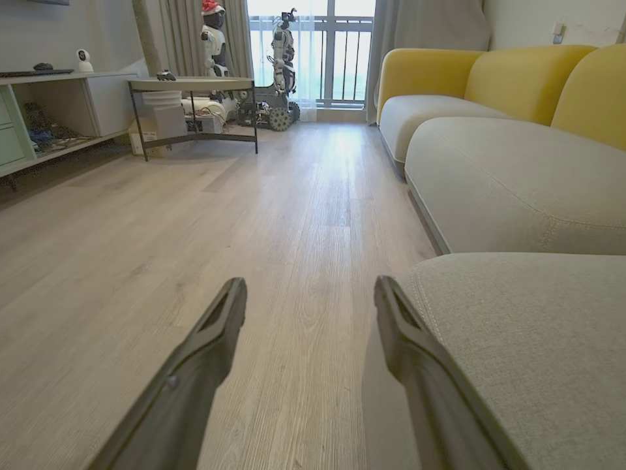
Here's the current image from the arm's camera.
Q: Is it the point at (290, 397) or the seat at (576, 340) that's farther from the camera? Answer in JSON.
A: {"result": "point at (290, 397)"}
